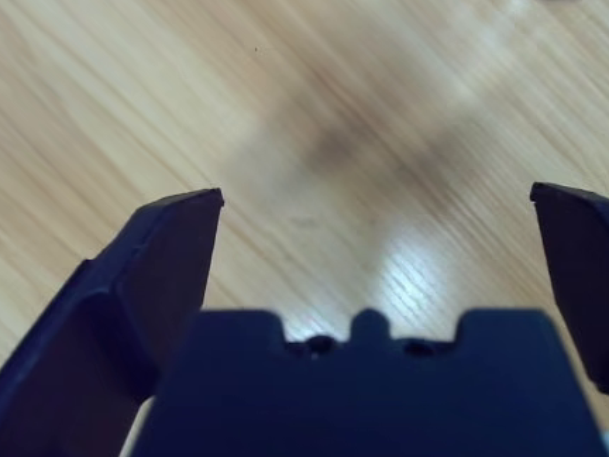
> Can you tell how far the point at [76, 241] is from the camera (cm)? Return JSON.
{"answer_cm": 23.2}
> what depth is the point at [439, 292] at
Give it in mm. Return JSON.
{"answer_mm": 214}
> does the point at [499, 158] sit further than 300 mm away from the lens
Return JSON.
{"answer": false}
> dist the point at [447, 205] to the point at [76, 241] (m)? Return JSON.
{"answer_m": 0.190}
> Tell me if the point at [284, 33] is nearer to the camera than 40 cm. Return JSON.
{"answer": true}
